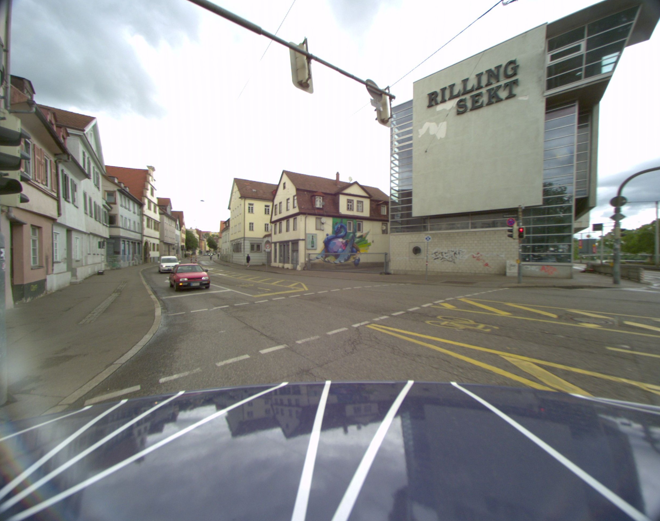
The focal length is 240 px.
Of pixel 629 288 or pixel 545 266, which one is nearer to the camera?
pixel 629 288

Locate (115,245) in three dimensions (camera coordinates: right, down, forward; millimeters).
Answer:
(-25185, -1723, 28617)

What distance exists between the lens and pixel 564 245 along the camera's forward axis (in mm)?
15046

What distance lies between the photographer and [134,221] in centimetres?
3437

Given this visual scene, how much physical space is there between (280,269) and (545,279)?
25032mm

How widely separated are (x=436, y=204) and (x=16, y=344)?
2090 cm

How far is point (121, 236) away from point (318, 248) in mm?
23449

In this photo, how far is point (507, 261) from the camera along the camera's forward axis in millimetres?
16897

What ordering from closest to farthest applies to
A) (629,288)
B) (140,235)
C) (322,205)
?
(629,288) < (322,205) < (140,235)

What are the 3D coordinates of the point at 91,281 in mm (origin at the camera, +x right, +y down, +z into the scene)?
(-17142, 1496, 17489)

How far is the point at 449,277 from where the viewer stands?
1832cm

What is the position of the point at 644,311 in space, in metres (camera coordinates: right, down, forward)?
(8.65, 1.41, 6.76)

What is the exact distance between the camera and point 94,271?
21126 mm

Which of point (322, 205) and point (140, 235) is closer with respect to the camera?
point (322, 205)

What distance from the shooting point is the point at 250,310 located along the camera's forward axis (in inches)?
321

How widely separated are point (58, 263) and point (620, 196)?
30674 millimetres

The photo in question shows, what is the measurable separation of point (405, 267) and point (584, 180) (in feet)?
42.2

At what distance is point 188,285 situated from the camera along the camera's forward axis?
12.4 meters

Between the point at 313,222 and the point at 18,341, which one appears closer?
the point at 18,341

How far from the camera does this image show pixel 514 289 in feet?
38.9

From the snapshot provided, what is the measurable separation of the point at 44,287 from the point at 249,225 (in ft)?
94.9

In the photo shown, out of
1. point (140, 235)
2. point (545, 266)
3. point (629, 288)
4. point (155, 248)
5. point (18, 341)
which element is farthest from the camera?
point (155, 248)

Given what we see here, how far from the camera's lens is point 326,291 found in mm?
11593
